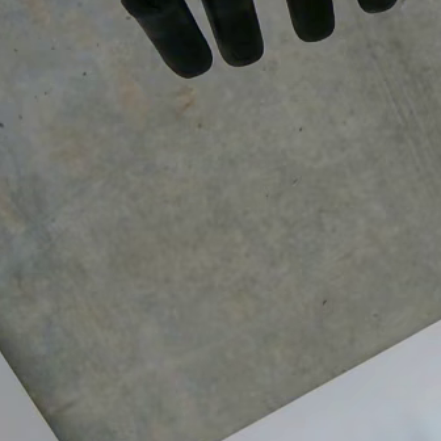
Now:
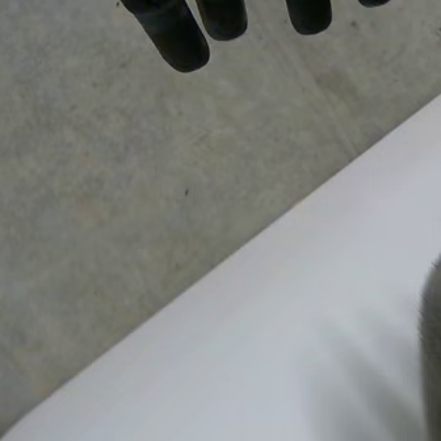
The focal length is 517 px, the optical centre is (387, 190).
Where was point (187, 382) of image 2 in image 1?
out of view
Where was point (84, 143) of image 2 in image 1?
[248, 245]
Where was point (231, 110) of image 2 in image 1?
[379, 232]
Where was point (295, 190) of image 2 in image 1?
[423, 315]
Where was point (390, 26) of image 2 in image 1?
out of view
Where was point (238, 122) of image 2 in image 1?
[382, 244]
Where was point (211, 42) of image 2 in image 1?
[373, 169]
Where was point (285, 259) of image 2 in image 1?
[409, 397]
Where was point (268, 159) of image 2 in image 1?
[403, 282]
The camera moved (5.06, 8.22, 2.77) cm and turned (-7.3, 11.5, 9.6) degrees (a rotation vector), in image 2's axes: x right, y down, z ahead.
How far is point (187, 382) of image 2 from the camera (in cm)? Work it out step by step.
In image 1: out of view, so can't triangulate
Estimated depth ≈ 44.6 cm
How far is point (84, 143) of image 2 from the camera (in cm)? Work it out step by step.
In image 1: (248, 245)
Lens distortion: small
Without the rotation = (248, 245) rotated by (7.3, -11.5, -9.6) degrees = (138, 214)
Disparity in y = 214 − 143 = 71 px
Pixels from centre = 214 − 190 = 24 px
Depth = (focal length × move down − pixels from centre × move ahead) ÷ disparity = (517 × 8.22 − 24 × 2.77) ÷ 71 = (4249.74 − 66.48) ÷ 71 = 4183.26 ÷ 71 = 58.9 cm
